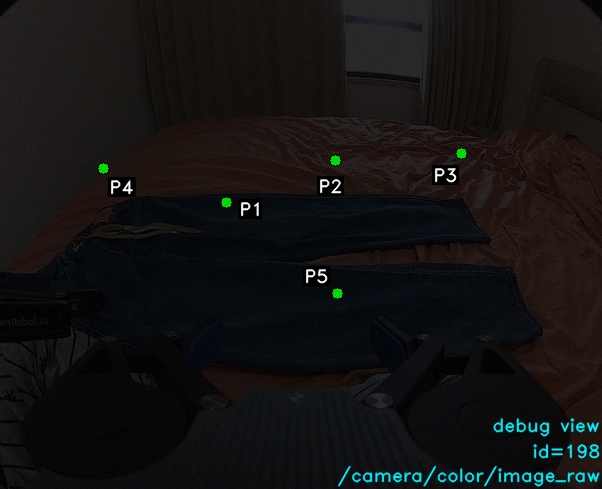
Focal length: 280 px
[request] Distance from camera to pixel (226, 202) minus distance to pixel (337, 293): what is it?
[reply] Just about 20.8 cm.
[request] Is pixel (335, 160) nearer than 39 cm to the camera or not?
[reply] no
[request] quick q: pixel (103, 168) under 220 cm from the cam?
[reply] yes
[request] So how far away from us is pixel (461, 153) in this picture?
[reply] It's roughly 89.9 cm from the lens.
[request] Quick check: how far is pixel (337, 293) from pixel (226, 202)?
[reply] Approximately 35.8 cm.
